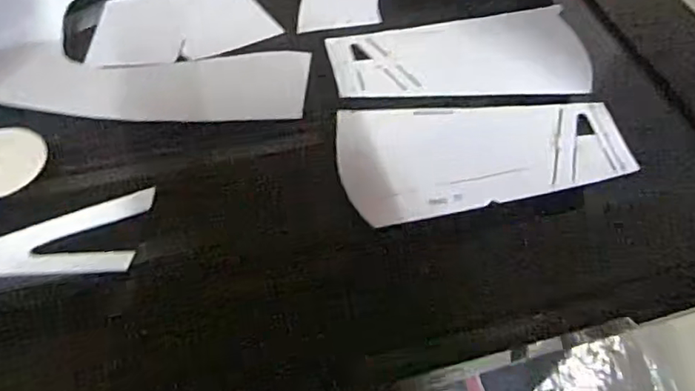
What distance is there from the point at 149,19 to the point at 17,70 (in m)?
0.080

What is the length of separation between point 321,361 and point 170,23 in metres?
0.221

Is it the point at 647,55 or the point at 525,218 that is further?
the point at 647,55

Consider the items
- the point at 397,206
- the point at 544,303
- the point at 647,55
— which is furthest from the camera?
the point at 647,55

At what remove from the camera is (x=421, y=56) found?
0.340 metres

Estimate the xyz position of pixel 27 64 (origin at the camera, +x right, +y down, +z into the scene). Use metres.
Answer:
(-0.178, -0.073, 0.323)

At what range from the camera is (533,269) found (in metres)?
0.314

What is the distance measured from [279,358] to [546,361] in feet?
0.580

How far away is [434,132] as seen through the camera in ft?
1.006

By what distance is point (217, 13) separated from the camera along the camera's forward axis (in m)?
0.361

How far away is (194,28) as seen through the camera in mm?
351

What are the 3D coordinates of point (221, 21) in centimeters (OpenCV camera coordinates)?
(-7.8, -10.7, 35.6)

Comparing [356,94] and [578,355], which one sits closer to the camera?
[356,94]

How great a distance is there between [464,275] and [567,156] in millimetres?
82

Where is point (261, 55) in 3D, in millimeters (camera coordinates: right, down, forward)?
(-50, -82, 338)

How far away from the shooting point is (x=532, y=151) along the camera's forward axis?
11.81 inches

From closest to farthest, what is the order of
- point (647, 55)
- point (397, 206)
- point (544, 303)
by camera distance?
point (397, 206) → point (544, 303) → point (647, 55)

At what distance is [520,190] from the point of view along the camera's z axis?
285 millimetres

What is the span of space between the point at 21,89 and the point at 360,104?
18.2 centimetres

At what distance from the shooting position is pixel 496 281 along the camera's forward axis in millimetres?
314

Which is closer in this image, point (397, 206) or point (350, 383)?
point (397, 206)

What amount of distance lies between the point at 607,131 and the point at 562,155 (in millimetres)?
32

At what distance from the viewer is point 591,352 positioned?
0.371m
